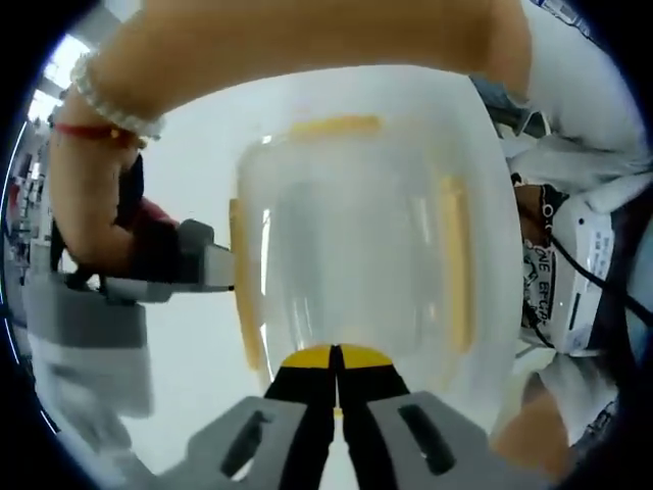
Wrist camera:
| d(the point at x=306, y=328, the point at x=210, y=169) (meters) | 0.220 |
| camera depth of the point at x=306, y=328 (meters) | 0.211 |
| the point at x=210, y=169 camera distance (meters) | 0.228 |
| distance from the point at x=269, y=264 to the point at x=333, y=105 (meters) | 0.198 |
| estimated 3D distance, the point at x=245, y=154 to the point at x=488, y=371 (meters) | 0.416 |
